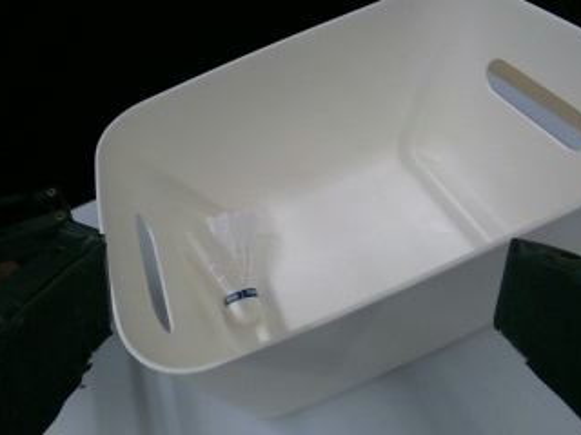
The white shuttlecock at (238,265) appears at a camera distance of 31.7 cm.
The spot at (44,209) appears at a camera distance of 23.2 cm.
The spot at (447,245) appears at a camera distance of 31.1 cm.
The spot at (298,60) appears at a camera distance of 26.4 cm.
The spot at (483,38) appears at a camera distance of 27.2 cm.
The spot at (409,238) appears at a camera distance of 32.0 cm.
